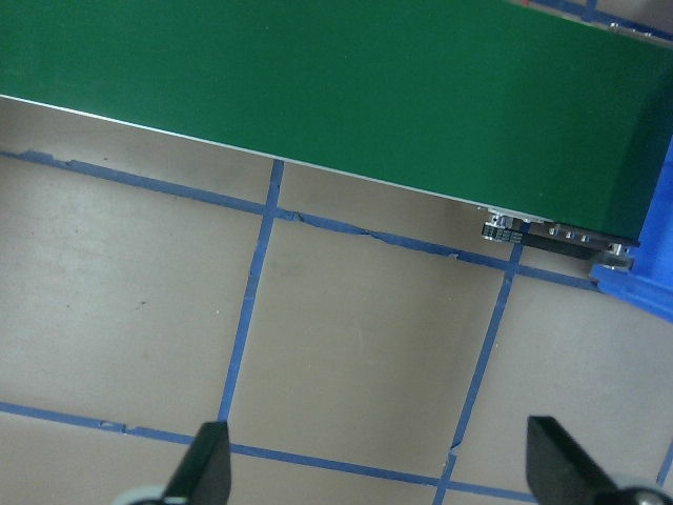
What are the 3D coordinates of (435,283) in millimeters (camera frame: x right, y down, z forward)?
(88, 33, 462)

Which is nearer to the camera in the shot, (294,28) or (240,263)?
(294,28)

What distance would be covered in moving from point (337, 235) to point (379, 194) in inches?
2.11

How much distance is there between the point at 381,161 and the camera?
14.32 inches

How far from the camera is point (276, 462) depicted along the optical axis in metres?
0.485

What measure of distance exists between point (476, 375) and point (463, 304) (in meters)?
0.075

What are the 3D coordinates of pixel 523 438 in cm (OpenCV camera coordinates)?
(18.6, 19.5, 50.1)

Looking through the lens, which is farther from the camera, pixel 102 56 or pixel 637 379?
pixel 637 379

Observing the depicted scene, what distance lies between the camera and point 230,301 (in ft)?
1.478

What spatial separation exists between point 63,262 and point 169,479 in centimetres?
23.4

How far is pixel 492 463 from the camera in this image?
504mm

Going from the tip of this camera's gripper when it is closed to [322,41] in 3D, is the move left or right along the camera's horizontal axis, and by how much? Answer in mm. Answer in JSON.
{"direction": "left", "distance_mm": 26}

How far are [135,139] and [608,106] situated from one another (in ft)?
1.264

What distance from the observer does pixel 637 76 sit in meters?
0.371

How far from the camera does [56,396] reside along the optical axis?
455mm

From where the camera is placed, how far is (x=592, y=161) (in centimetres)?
37.9

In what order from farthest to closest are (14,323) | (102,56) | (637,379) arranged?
1. (637,379)
2. (14,323)
3. (102,56)

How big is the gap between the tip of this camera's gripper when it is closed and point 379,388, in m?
0.329

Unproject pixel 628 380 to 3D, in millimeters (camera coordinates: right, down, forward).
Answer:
(293, 135, 497)

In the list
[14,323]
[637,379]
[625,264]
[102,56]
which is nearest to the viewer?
[102,56]

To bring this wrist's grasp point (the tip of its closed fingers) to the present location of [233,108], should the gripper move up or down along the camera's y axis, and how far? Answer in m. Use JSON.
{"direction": "up", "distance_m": 0.161}

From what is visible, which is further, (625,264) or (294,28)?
(625,264)

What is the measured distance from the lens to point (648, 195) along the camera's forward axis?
0.389m

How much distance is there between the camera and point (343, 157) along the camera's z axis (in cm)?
36.1

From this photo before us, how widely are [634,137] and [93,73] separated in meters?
0.406

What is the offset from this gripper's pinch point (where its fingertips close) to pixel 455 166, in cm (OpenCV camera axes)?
(7.5, -12.3, 20.9)

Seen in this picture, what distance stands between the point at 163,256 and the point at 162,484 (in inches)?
9.11
